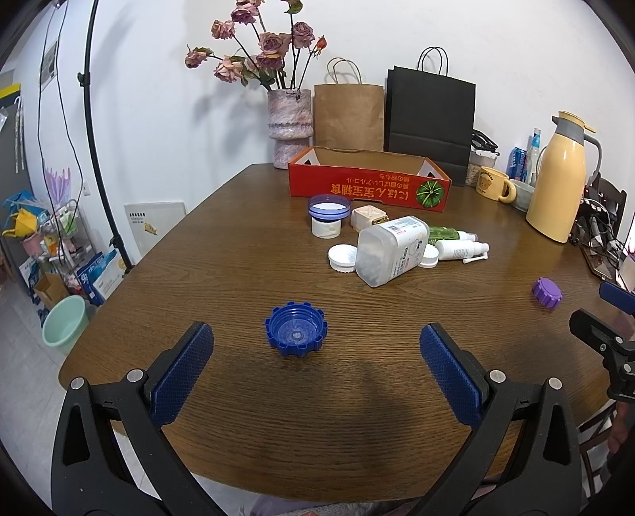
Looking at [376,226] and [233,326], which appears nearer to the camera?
[233,326]

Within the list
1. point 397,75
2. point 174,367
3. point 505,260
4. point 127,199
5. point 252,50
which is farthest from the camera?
point 127,199

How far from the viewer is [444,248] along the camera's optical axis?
11.65 inches

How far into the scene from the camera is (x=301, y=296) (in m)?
0.258

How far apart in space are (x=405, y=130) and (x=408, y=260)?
0.473m

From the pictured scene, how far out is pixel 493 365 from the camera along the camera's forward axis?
0.555 feet

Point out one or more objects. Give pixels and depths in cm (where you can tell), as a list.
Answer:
- blue ring lid (329, 206)
- small white jar (326, 227): 34.6 cm
- small cream box (368, 217): 34.5 cm
- brown table (246, 254): 32.3 cm
- blue cap (295, 328): 21.4 cm

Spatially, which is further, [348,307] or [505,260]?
[505,260]

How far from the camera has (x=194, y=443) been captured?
0.399 feet

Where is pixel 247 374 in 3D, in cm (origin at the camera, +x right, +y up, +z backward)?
(-5.7, -10.1, -18.0)

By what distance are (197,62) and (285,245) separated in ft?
1.977

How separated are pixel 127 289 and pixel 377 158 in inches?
25.01

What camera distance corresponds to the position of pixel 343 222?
399 millimetres

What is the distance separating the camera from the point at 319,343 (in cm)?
18.9

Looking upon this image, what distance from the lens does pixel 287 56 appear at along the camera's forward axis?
57.0 cm

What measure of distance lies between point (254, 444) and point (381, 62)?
85.4cm

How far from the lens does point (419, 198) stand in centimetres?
44.2

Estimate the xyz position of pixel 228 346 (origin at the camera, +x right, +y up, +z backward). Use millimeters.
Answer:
(-80, -87, -202)
